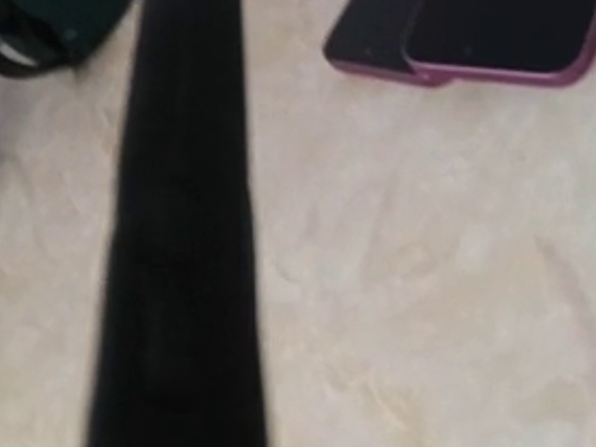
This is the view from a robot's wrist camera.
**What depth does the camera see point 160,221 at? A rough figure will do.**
roughly 8cm

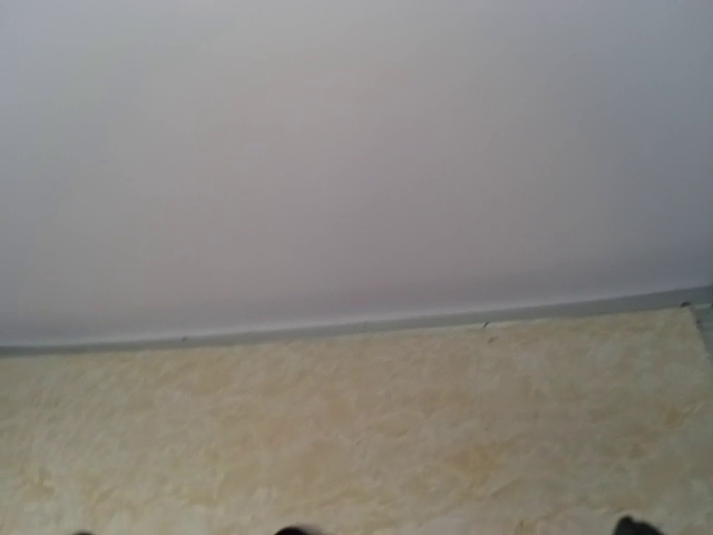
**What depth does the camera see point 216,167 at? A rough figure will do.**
roughly 57cm

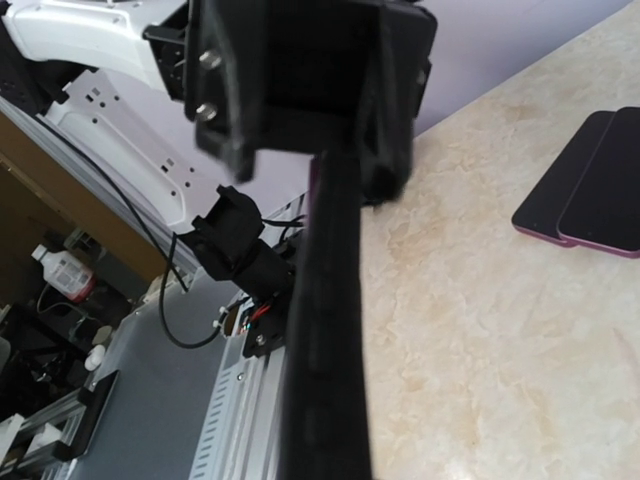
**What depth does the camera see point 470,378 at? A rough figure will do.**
roughly 36cm

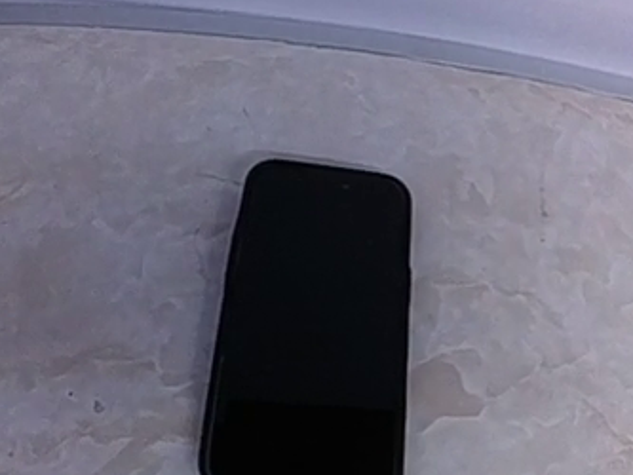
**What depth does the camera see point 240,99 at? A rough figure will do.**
roughly 34cm

